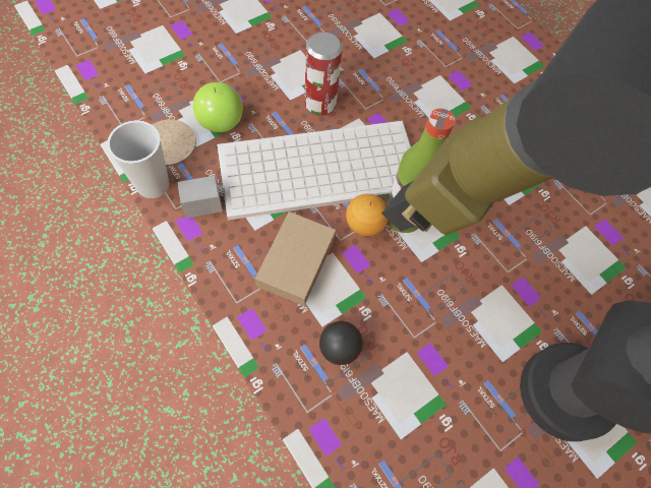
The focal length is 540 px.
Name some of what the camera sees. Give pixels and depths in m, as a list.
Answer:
- keyboard [310,169]: 0.829 m
- can [322,72]: 0.799 m
- coaster [175,140]: 0.853 m
- box [295,258]: 0.748 m

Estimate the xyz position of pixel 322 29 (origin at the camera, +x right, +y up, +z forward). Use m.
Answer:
(-0.005, 0.386, 0.977)

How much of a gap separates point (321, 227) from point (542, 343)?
346 mm

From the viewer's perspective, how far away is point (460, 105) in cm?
92.1

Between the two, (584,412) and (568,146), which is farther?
(584,412)

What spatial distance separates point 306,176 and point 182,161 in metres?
0.195

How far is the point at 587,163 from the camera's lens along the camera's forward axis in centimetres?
34.0

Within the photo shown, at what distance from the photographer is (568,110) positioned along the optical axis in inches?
12.56

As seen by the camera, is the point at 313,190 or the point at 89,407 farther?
the point at 89,407

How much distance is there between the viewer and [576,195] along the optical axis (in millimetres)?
855

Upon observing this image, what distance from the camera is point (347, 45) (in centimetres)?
96.5

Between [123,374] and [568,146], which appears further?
[123,374]

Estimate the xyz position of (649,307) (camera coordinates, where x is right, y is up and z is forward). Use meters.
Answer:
(0.334, -0.066, 0.559)

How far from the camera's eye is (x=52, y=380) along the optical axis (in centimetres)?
131.1

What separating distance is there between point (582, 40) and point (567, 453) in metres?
0.555

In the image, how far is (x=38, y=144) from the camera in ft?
5.227

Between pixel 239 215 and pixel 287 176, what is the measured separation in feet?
0.311

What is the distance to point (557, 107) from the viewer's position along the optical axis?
1.055 ft
